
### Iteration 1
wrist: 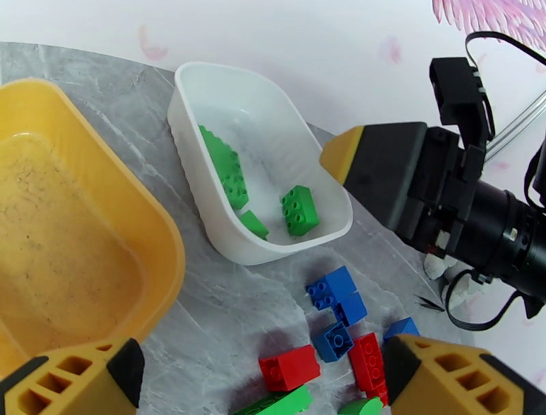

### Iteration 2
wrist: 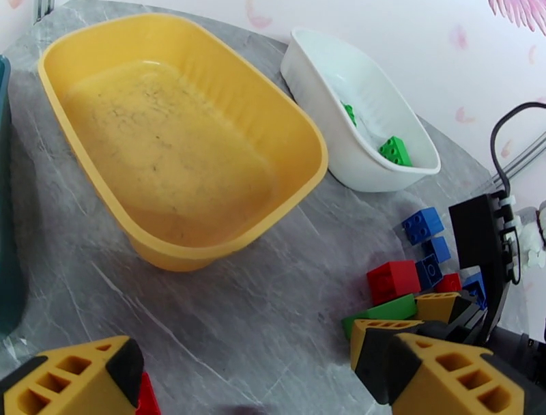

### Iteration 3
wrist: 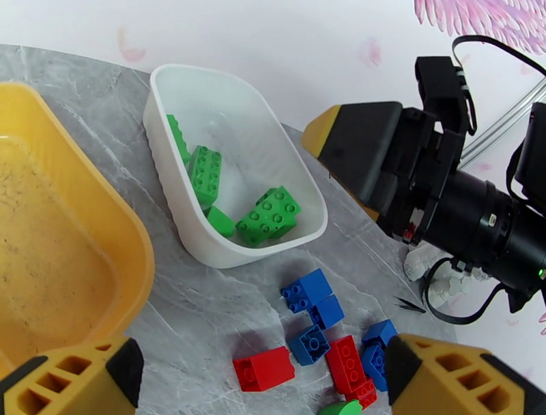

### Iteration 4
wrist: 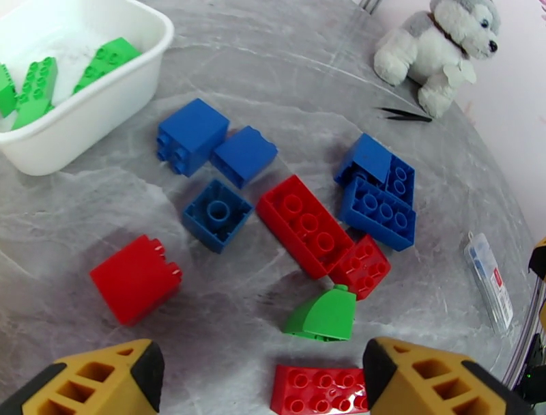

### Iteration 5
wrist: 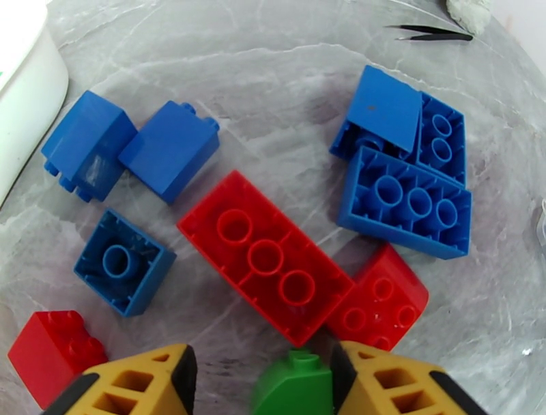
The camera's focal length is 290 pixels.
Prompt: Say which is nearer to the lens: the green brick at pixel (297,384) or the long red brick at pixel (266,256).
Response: green brick

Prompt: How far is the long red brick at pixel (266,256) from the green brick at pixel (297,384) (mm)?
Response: 48

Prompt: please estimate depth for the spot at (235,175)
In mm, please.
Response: 108

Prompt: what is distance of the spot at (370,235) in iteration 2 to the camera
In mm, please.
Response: 279

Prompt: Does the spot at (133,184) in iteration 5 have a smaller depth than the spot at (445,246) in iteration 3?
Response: yes

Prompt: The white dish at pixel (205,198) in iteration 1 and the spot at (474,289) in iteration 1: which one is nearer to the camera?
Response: white dish at pixel (205,198) in iteration 1

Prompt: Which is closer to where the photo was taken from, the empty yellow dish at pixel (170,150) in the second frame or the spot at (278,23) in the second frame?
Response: empty yellow dish at pixel (170,150) in the second frame

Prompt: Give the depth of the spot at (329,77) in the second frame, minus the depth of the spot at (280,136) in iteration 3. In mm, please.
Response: 53

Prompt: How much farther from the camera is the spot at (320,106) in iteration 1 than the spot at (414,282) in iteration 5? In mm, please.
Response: 359

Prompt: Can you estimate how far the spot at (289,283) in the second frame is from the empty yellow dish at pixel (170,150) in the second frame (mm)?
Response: 144

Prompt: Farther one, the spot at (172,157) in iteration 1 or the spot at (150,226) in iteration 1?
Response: spot at (172,157) in iteration 1

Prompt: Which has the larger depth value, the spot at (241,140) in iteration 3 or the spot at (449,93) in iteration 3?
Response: spot at (241,140) in iteration 3

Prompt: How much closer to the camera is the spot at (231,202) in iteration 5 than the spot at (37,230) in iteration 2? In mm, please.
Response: 45

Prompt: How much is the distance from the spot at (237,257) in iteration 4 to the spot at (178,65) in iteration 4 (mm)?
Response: 191

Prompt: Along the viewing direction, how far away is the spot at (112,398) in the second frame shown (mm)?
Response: 65

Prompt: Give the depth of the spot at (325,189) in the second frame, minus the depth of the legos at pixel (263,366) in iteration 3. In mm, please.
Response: 74

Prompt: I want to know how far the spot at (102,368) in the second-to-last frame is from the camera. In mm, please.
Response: 67

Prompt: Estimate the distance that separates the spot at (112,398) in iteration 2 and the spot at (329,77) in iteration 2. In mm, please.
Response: 455

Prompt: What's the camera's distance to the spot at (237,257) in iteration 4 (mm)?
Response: 183

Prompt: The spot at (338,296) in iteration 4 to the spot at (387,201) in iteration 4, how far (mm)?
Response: 102

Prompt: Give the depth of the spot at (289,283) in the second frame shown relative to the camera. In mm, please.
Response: 218

